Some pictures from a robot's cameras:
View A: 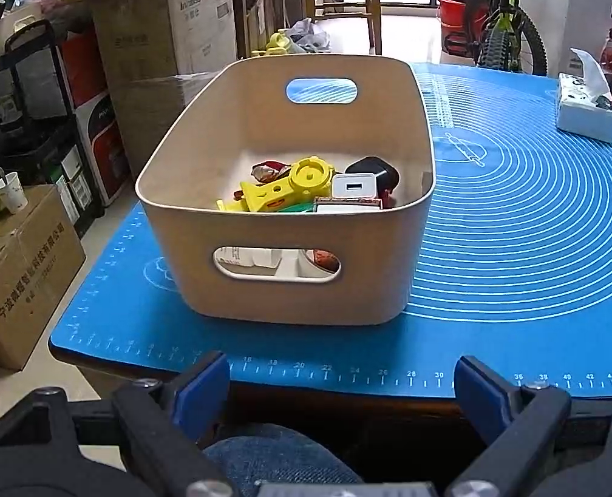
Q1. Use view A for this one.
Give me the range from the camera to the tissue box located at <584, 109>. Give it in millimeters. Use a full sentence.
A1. The camera is separated from the tissue box located at <584, 109> by 530 millimeters.

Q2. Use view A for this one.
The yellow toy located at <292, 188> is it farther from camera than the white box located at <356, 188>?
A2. Yep

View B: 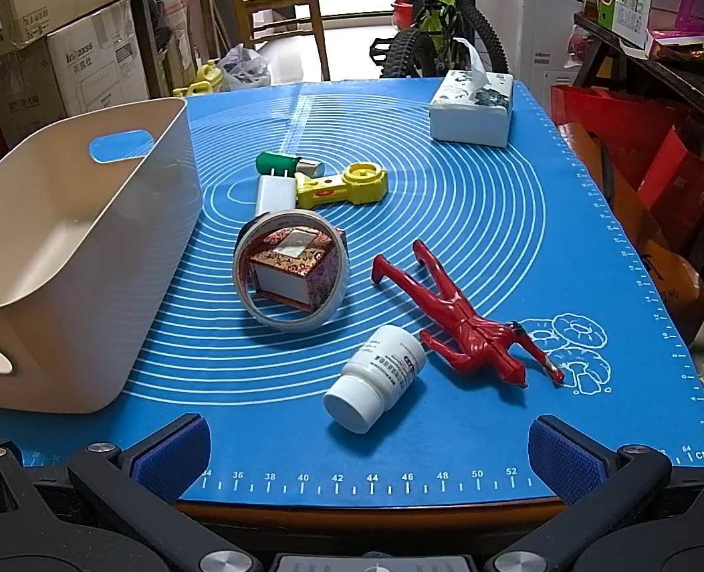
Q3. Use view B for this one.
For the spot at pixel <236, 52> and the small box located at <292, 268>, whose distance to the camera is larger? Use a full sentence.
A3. Between the spot at pixel <236, 52> and the small box located at <292, 268>, the object deeper in the scene is the spot at pixel <236, 52>.

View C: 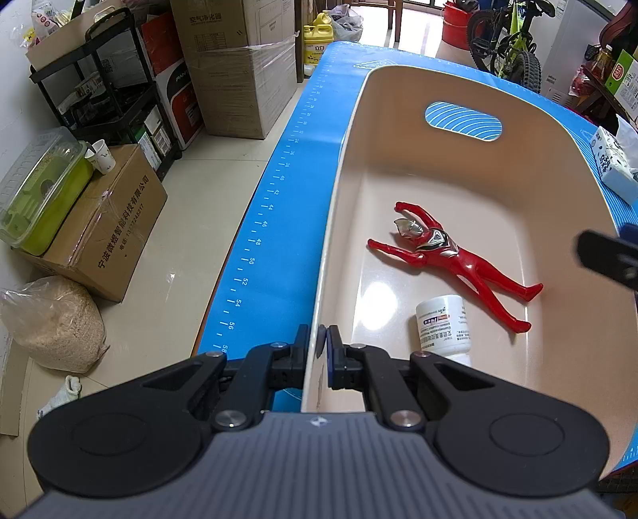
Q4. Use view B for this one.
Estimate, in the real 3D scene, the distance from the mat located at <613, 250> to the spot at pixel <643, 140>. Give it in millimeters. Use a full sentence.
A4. The distance from the mat located at <613, 250> to the spot at pixel <643, 140> is 820 millimeters.

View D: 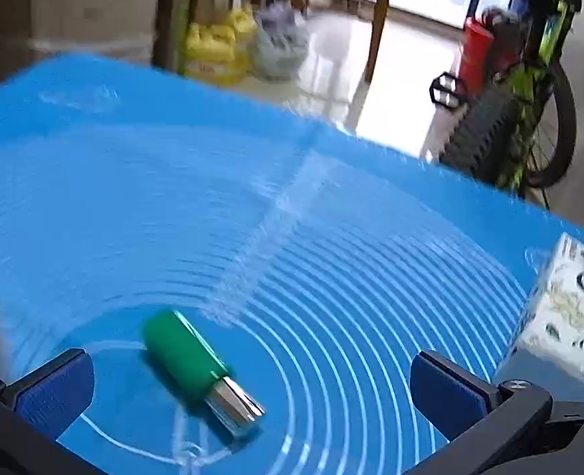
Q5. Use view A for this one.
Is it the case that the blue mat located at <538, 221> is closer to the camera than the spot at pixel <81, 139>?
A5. Yep

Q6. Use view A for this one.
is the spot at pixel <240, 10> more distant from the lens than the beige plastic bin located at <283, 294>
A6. Yep

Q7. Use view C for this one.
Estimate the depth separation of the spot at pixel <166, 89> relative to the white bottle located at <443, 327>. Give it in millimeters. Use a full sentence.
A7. The spot at pixel <166, 89> is more remote from the camera than the white bottle located at <443, 327> by 553 millimeters.

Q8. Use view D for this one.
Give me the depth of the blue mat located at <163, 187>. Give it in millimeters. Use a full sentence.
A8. The distance between the lens and the blue mat located at <163, 187> is 369 millimeters.

